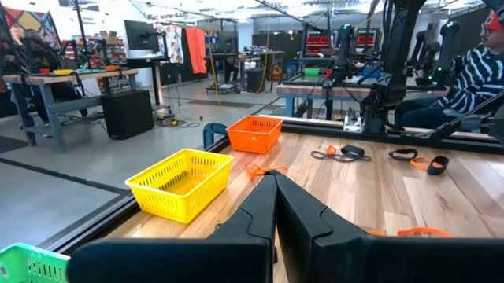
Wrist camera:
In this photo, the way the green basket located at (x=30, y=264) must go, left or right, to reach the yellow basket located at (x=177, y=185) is right.
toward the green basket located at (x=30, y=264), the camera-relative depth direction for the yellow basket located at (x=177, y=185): closer
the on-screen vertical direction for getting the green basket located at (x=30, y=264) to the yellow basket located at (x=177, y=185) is up
